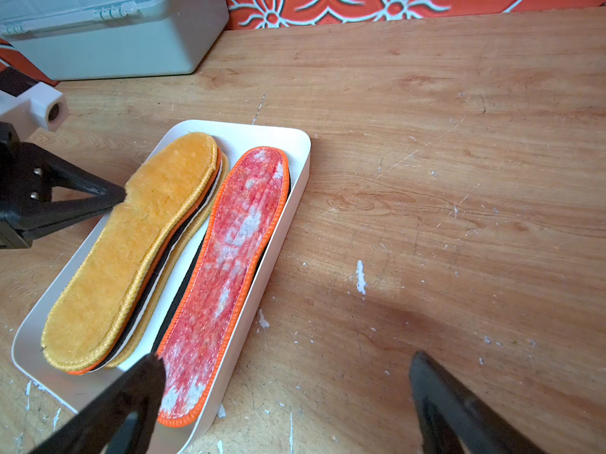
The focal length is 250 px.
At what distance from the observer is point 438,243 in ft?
0.751

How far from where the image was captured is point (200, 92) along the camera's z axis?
1.355 feet

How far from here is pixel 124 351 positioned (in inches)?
8.33

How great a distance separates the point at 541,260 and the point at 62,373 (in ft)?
1.299

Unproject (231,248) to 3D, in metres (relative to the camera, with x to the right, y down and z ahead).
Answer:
(-0.064, 0.018, 0.221)

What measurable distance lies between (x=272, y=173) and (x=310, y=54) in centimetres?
26.9

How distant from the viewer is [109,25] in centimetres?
37.9

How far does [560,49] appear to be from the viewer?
32.6 centimetres

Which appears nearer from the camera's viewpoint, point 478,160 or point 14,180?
point 14,180

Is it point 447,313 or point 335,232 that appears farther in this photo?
point 335,232

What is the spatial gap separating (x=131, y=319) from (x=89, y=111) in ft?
1.449

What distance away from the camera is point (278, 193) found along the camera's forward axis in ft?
0.800

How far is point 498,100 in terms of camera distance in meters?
0.301

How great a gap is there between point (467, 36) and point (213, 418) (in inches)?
20.34

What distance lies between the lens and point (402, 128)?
0.994 ft

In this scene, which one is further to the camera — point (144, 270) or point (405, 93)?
point (405, 93)

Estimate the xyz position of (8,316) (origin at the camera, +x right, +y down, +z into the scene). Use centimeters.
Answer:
(-32.2, 9.1, 25.6)

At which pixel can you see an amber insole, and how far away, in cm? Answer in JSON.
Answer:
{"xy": [133, 251], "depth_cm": 22.7}

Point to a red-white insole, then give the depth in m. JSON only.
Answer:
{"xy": [232, 268], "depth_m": 0.213}
